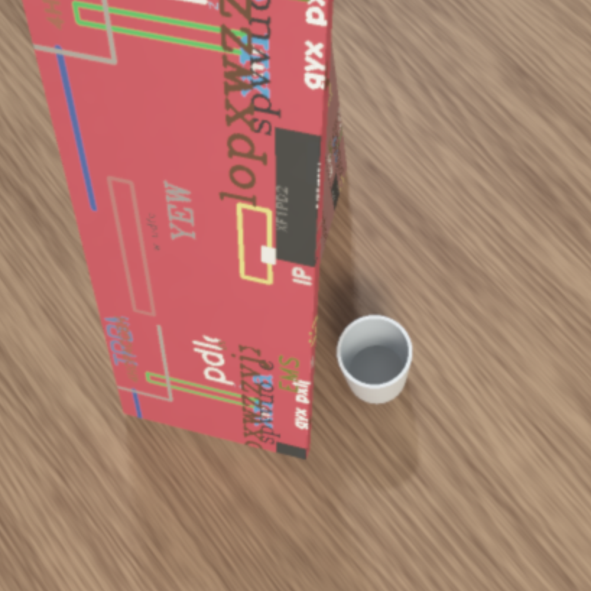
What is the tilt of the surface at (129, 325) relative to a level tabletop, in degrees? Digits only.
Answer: 62
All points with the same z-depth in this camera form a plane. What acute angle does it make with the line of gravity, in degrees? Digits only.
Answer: 70
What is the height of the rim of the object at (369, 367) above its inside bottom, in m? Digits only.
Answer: 0.041
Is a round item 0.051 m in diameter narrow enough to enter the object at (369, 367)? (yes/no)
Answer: No.
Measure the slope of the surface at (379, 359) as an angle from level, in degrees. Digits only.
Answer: 0
